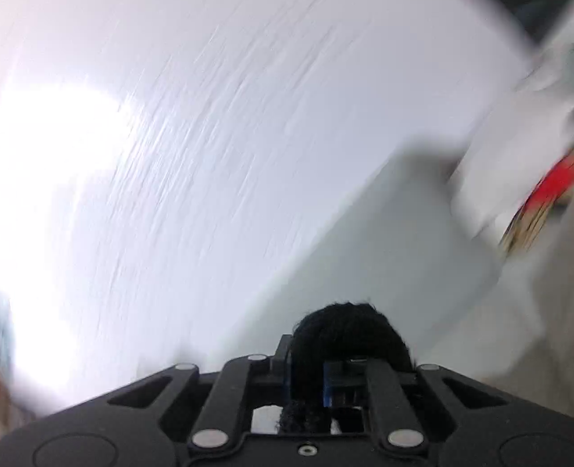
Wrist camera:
Query: Who's farther from the camera here, pixel (x=169, y=36) or pixel (x=60, y=240)?
Options: pixel (x=60, y=240) | pixel (x=169, y=36)
Result: pixel (x=60, y=240)
Query: What's the distance to pixel (x=434, y=352) from the camera position?
Options: 74 cm | 116 cm | 47 cm | 30 cm
Result: 47 cm
Query: How far is pixel (x=382, y=89) from where the picture was taken?
Options: 53 cm | 110 cm | 229 cm | 25 cm
Result: 53 cm
